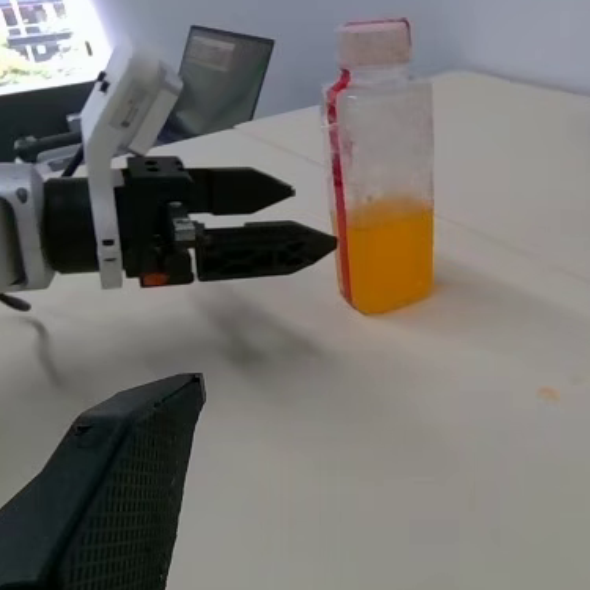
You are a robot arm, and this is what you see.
1. If claim one is that the white cap at (367, 43) is narrower than the bottle at (378, 110) and claim two is that the white cap at (367, 43) is wider than the bottle at (378, 110), which is accurate, claim two or claim one?
claim one
2. Would it be wrong to call the white cap at (367, 43) the larger one compared with the bottle at (378, 110)?
yes
